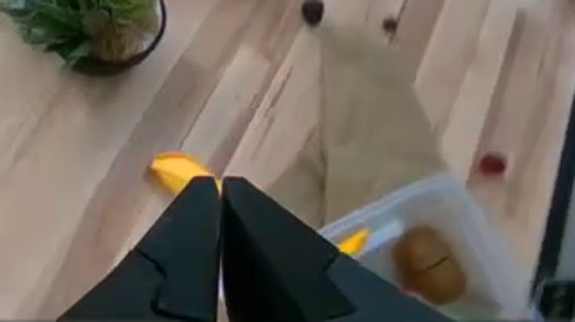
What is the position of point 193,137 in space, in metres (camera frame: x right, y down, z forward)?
(-0.084, -0.021, 0.520)

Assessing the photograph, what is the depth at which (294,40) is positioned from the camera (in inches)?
23.64

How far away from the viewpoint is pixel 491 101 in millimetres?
687

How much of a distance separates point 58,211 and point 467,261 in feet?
1.165

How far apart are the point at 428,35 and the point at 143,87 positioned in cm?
33.8

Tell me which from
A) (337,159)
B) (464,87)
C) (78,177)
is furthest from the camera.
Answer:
(464,87)

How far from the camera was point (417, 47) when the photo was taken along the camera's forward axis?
66.7cm

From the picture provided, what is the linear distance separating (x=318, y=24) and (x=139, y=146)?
0.240m

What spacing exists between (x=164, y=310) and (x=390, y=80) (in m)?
0.589

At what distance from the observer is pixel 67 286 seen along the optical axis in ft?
1.437

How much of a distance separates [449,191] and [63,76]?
348mm

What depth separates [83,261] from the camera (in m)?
0.449

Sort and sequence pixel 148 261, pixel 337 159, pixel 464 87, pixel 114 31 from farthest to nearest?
pixel 464 87 → pixel 337 159 → pixel 114 31 → pixel 148 261

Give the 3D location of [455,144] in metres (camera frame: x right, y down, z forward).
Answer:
(0.169, -0.019, 0.647)

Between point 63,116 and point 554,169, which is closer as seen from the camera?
point 63,116

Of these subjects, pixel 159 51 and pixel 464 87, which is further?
pixel 464 87

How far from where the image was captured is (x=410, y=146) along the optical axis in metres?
0.613

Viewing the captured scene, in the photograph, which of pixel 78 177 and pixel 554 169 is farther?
pixel 554 169

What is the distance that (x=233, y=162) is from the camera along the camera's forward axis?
20.86 inches

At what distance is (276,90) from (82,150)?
0.653 ft

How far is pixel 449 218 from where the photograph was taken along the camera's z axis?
55.1cm

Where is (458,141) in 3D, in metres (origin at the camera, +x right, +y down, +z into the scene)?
(0.173, -0.022, 0.649)

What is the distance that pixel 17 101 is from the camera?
1.503ft
